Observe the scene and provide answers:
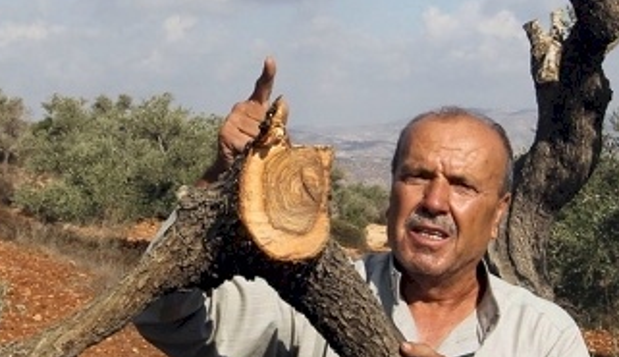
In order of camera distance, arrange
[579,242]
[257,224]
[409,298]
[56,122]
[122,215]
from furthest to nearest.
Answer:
1. [56,122]
2. [122,215]
3. [579,242]
4. [409,298]
5. [257,224]

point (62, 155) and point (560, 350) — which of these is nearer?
point (560, 350)

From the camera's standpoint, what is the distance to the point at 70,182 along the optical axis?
852 inches

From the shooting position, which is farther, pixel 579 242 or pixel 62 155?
pixel 62 155

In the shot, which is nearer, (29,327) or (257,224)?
(257,224)

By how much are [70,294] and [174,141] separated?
8.04 meters

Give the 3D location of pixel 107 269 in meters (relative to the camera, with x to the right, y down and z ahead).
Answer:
(-3.16, 1.42, 17.20)

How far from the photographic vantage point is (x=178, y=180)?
21.5 m

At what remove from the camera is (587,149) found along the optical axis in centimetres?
778

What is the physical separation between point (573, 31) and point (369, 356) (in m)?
5.75

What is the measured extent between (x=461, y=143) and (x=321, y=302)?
51 cm

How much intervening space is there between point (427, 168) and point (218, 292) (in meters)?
0.54

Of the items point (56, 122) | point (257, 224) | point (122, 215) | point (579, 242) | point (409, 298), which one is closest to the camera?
point (257, 224)

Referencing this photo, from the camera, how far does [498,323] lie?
2340mm

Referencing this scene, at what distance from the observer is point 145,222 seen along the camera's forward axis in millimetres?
24122

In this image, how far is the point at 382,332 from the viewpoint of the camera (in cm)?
213

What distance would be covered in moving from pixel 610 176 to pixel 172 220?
10339mm

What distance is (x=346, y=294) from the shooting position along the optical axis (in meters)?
2.15

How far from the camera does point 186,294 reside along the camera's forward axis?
7.66 feet

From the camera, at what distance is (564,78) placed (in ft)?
25.2

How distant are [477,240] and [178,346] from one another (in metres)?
0.70

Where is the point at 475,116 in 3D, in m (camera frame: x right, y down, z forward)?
(0.38, -0.14, 2.48)

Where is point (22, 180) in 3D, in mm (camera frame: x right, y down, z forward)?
(-6935, 55, 26675)
